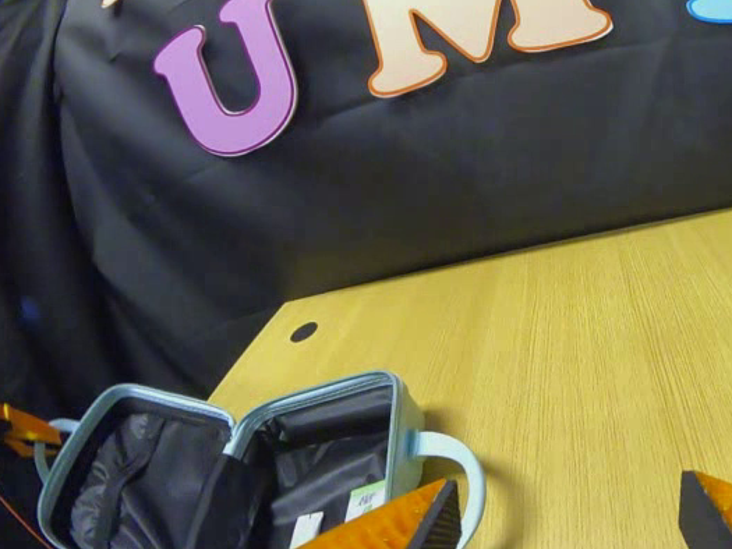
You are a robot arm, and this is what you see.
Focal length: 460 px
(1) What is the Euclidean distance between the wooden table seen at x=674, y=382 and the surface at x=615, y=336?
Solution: Roughly 4.2 inches.
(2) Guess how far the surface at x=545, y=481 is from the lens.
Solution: Close to 12.7 inches.
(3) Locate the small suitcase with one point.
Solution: x=227, y=466
